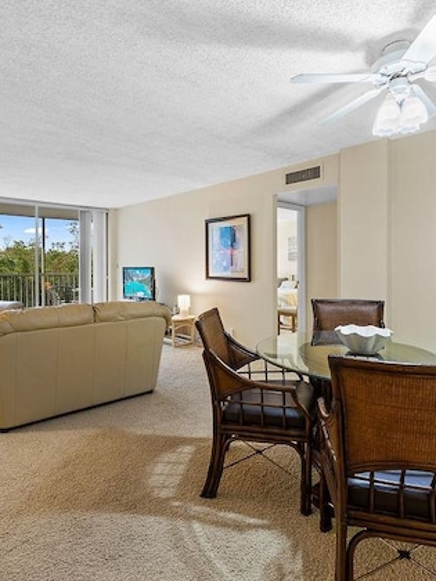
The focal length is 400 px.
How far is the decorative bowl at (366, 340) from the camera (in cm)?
196.4
